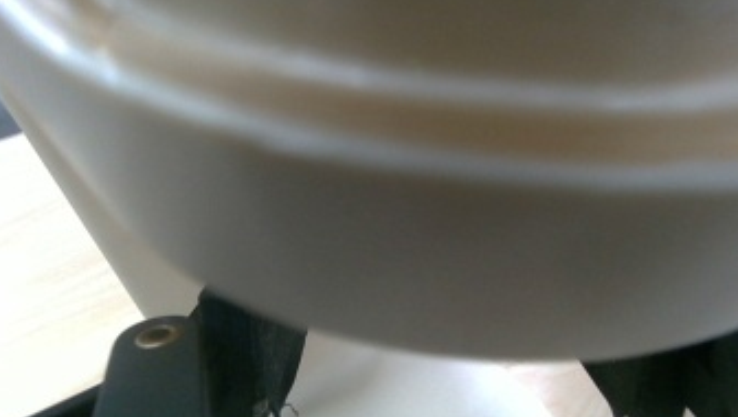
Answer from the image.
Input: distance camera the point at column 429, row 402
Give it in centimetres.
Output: Roughly 19.6 cm
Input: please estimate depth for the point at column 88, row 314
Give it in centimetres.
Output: Roughly 24.3 cm
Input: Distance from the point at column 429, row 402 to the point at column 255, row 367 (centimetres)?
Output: Roughly 14.4 cm
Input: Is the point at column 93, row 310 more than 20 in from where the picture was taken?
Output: No
